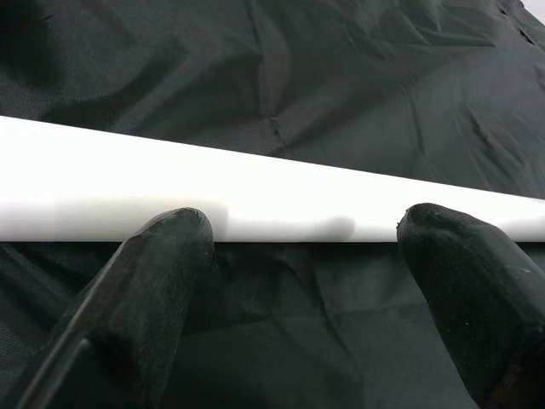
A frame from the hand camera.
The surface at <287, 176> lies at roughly 12.5 centimeters from the camera.
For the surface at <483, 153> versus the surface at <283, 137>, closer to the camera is the surface at <283, 137>.
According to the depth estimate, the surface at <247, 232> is 12.1 centimeters from the camera.
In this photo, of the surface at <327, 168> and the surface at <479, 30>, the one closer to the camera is the surface at <327, 168>.
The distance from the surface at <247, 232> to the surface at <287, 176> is 2.5 centimeters.
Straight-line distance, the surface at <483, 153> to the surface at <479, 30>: 21.1 centimeters.
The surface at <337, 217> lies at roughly 13.0 centimeters from the camera.
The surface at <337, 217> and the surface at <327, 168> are 2.1 centimeters apart.
